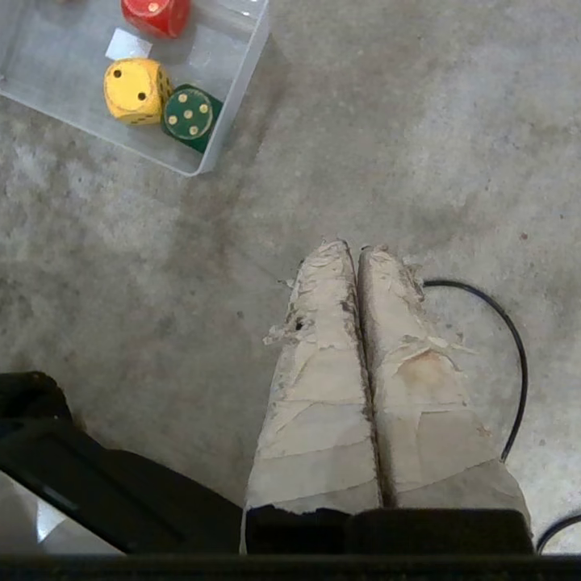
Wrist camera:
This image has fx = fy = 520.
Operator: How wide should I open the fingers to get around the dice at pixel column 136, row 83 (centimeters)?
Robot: Approx. 6.2 centimeters
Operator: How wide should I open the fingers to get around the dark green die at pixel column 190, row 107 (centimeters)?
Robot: Approx. 5.0 centimeters
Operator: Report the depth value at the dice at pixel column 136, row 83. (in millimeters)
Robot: Approx. 479 millimeters
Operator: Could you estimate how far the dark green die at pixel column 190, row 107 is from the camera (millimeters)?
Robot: Approx. 479 millimeters
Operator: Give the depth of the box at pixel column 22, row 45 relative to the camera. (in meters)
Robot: Approx. 0.534 meters
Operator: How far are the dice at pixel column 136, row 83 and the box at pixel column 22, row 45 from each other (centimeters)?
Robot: Approx. 16.0 centimeters
